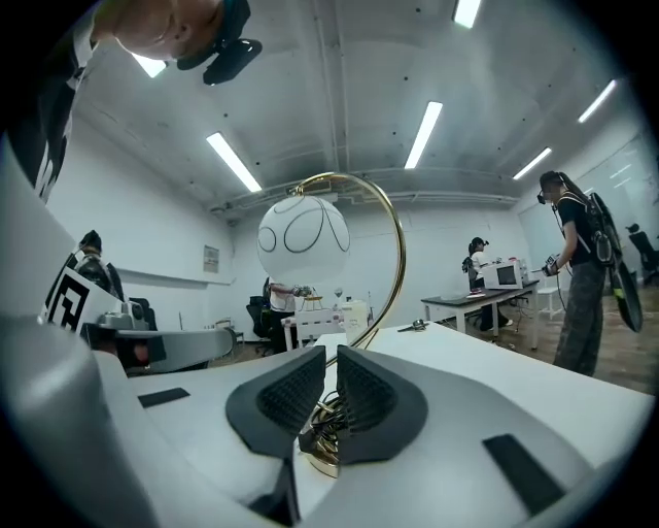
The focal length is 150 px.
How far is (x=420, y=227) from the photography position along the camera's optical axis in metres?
3.135

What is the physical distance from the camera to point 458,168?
2.233 m

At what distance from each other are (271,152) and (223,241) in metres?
2.188

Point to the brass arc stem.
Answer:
(402, 258)

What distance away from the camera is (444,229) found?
3.078 meters

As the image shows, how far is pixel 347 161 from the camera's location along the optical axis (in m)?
2.543

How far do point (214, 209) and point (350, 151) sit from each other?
3004 mm

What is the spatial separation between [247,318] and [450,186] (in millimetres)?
5774

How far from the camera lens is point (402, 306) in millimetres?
2964

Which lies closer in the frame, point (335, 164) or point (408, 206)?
point (335, 164)

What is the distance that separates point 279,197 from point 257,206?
95.6cm

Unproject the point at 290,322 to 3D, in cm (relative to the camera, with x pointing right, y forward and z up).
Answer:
(-43.4, 164.0, -62.0)

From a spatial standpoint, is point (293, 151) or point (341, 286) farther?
point (341, 286)

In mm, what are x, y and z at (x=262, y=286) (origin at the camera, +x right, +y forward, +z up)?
(-1487, 3219, -432)

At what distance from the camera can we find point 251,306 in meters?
2.702

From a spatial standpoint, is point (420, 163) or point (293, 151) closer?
point (293, 151)

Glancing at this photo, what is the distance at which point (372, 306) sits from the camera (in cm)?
301.2

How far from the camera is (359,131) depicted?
211.2 centimetres
